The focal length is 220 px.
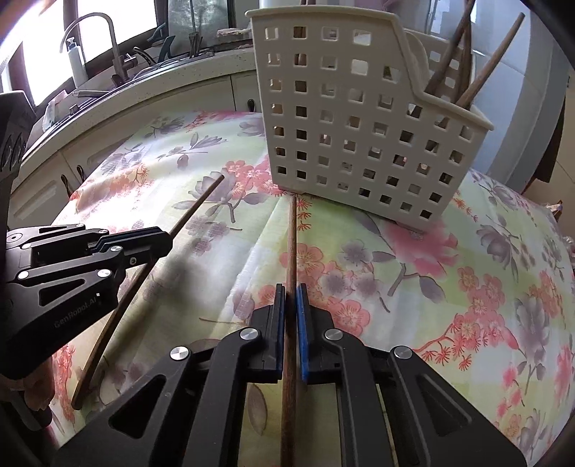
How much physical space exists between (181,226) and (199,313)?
7.4 cm

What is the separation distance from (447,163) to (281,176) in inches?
4.95

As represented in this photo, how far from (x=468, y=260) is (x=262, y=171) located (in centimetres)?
21.0

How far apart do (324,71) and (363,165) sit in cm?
6.7

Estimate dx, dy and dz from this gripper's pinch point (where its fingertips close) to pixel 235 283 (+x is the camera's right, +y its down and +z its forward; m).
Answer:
(-0.036, -0.006, 0.013)

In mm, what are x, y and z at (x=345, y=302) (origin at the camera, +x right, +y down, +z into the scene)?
(35, 41, 132)

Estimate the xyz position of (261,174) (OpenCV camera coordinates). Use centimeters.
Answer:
(-2.6, -6.2, 20.9)

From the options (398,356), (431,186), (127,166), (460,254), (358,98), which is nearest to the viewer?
(398,356)

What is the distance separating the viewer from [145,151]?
26.1 cm

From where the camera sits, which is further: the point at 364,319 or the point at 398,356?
the point at 364,319

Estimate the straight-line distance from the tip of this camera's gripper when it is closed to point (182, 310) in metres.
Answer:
0.073

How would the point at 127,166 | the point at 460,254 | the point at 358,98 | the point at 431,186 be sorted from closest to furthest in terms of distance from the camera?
the point at 358,98, the point at 431,186, the point at 460,254, the point at 127,166

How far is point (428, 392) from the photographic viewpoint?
0.047 metres

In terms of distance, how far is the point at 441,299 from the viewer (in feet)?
0.416

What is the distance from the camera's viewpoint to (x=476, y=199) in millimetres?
186

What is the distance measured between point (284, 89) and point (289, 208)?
3.70 inches

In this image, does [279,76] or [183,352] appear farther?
[279,76]

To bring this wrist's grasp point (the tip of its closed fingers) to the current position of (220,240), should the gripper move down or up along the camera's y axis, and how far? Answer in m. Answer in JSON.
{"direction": "up", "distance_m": 0.035}

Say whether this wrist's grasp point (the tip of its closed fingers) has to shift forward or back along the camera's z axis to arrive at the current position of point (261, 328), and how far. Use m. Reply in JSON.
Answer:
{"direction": "back", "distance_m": 0.044}

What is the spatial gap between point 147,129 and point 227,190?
10.96 inches

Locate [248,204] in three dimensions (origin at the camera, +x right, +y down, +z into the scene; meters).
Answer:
(-0.034, -0.028, 0.184)

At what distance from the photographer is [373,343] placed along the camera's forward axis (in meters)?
0.115

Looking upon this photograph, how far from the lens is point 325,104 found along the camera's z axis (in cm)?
11.4

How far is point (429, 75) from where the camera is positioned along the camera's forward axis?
0.108 metres

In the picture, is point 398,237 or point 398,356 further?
point 398,237

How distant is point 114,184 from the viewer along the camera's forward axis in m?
0.213

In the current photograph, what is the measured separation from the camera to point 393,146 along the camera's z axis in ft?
0.379
